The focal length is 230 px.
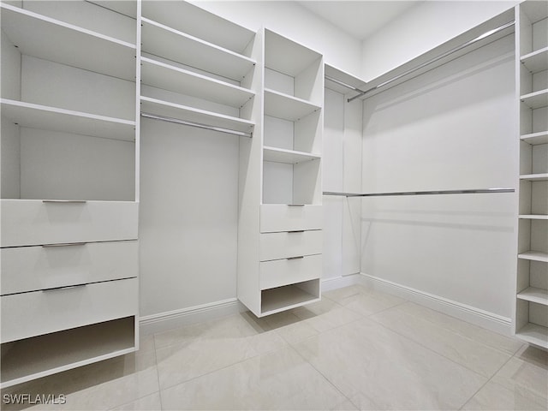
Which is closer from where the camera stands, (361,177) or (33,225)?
(33,225)

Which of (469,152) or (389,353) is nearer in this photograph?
(389,353)

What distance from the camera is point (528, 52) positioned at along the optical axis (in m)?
1.47

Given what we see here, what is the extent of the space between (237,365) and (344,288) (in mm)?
1501

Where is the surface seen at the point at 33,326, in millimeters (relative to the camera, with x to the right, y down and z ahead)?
(-1010, 510, 961)

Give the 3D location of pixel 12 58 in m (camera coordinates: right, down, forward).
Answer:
(-1.28, -0.72, 1.12)

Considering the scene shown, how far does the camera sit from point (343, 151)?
245cm

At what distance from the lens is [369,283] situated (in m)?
2.47

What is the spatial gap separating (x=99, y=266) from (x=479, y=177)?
2.53 meters

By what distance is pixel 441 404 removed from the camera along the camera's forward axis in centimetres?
103

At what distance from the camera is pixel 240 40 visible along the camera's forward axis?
1674 millimetres

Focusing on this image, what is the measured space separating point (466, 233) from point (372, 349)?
3.94ft

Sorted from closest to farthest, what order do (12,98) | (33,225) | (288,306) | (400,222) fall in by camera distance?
(33,225) → (12,98) → (288,306) → (400,222)

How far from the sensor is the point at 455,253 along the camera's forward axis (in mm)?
1861

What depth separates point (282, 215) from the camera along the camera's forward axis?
1595mm

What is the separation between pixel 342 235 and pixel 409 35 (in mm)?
1969

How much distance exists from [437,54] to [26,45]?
2.73m

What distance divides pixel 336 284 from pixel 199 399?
5.55ft

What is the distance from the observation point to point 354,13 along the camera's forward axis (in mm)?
2146

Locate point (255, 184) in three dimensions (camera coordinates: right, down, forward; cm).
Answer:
(-13, -14, 157)

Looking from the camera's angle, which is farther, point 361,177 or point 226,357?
point 361,177

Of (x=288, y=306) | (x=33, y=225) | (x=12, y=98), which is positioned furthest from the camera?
(x=288, y=306)

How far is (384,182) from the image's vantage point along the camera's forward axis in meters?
2.36
